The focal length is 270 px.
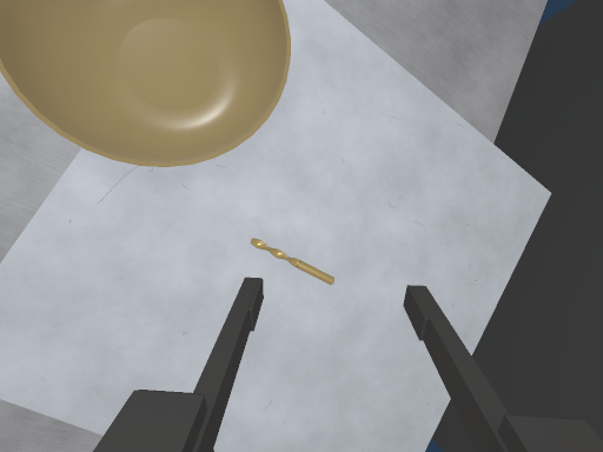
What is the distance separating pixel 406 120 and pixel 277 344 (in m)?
0.25

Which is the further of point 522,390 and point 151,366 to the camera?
point 522,390

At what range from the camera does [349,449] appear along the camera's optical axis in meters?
0.26

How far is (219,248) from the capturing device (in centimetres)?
22.7

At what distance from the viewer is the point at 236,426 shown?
23.4 cm

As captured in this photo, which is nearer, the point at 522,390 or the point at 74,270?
the point at 74,270

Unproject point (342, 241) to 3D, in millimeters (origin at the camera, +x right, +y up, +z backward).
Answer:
(39, -15, -252)

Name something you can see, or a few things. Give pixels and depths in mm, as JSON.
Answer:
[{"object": "bowl", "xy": [147, 72], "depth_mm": 208}]

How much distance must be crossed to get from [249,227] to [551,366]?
1.860 ft

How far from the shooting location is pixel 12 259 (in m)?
0.19

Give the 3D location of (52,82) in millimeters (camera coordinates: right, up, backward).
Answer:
(-165, 95, -176)

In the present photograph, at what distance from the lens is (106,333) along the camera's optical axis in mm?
209

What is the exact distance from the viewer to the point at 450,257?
0.28 m

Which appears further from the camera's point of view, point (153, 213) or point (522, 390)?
point (522, 390)

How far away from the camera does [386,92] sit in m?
0.26

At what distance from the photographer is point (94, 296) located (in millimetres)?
207

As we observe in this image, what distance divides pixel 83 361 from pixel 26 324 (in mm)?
48

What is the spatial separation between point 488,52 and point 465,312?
28.2cm
